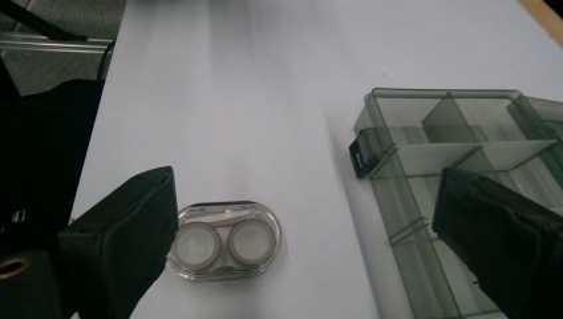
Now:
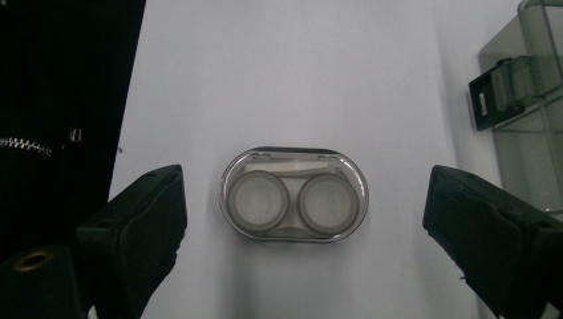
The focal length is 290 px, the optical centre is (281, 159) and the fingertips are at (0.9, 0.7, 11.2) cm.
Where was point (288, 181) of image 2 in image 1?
[219, 229]
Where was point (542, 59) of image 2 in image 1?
[380, 129]
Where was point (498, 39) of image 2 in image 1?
[360, 117]
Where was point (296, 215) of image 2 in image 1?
[227, 256]
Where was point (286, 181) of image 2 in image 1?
[217, 228]
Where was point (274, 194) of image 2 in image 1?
[208, 240]
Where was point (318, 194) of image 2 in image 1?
[243, 236]
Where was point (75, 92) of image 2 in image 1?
[19, 177]
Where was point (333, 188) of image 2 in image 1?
[255, 229]
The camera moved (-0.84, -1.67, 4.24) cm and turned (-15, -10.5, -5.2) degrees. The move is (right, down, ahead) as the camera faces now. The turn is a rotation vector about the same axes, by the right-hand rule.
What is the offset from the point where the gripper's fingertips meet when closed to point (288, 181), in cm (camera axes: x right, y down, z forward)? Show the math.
Match in image 1: (219, 229)
Lens distortion: small
With the camera's turn undone = (219, 229) rotated by (15, 10.5, 5.2) degrees = (272, 148)
Shift in y = 148 − 181 = -33 px
Pixels from centre = 148 − 159 = -11 px
Depth = (focal length × move down − pixels from centre × move ahead) ÷ shift = (290 × (-1.67) − (-11) × 4.24) ÷ (-33) = (-484.3 − (-46.64)) ÷ (-33) = -437.66 ÷ (-33) = 13.3 cm
Right of the camera = (x − centre x) × depth ÷ focal length = (288 − 281) × 13.3 ÷ 290 = 0.3 cm
Down from the camera = (y − centre y) × depth ÷ focal length = (181 − 159) × 13.3 ÷ 290 = 1.0 cm
Offset = (right, down, depth) − fingertips = (0.3, 1.0, 13.3) − (0.9, 0.7, 11.2) = (-0.6, 0.3, 2.1) cm
Between the fingers? no
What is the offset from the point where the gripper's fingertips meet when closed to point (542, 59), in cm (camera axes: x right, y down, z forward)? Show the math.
Match in image 1: (380, 129)
Lens distortion: small
With the camera's turn undone = (380, 129) rotated by (15, 10.5, 5.2) degrees = (460, 55)
Shift in x = 460 − 542 = -82 px
Pixels from centre = 460 − 281 = 179 px
Depth = (focal length × move right − pixels from centre × move ahead) ÷ shift = (290 × (-0.84) − 179 × 4.24) ÷ (-82) = (-243.6 − 758.96) ÷ (-82) = -1002.56 ÷ (-82) = 12.2 cm
Right of the camera ≈ 11.1 cm
Down from the camera ≈ -4.3 cm
Offset = (right, down, depth) − fingertips = (11.1, -4.3, 12.2) − (0.9, 0.7, 11.2) = (10.2, -5.0, 1.0) cm
Between the fingers? no
